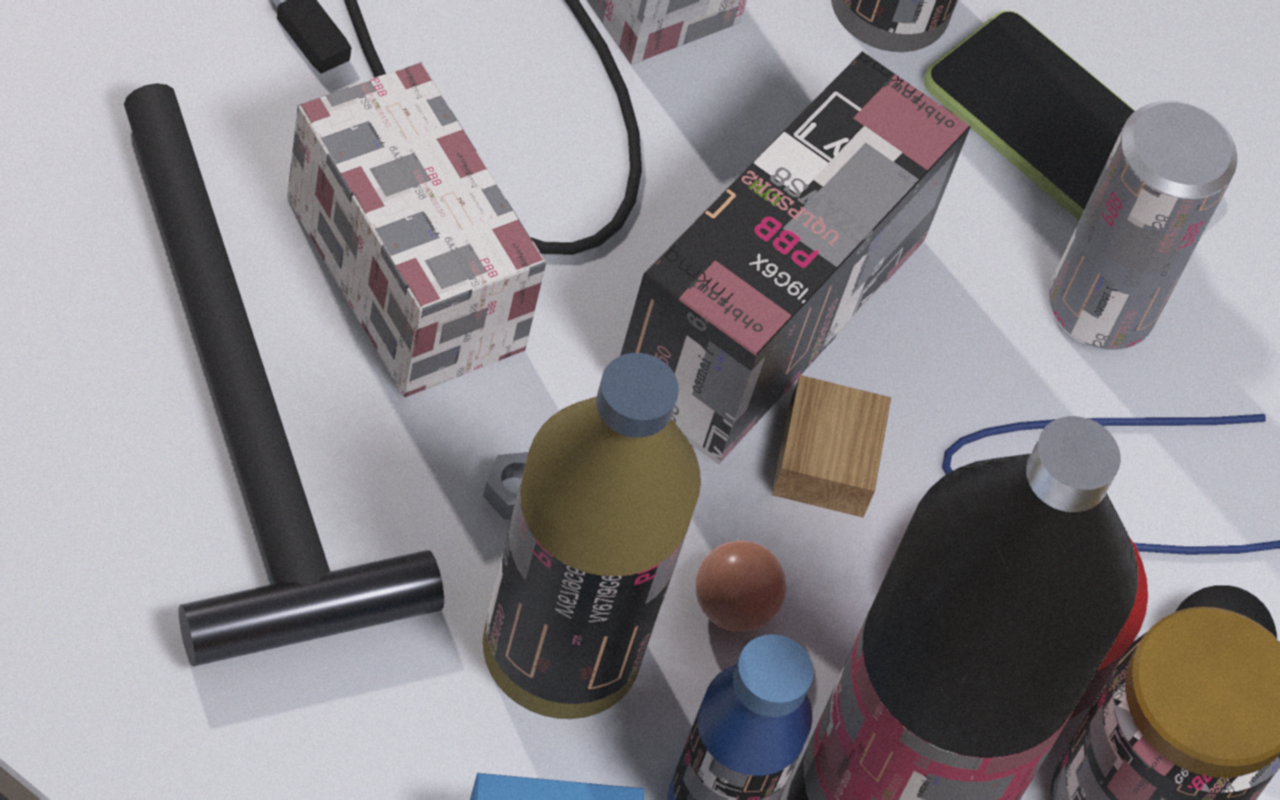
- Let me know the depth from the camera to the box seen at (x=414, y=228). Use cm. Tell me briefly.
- Looks like 147cm.
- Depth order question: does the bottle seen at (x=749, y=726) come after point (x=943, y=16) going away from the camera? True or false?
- false
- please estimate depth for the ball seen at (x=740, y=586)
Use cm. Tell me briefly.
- Roughly 144cm from the viewpoint.
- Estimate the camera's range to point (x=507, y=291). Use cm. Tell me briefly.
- 148cm, roughly.
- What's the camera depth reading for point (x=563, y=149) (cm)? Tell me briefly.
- About 160cm.
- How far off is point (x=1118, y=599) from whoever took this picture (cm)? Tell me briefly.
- 123cm.
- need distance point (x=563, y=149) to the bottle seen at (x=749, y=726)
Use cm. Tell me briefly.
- ~37cm
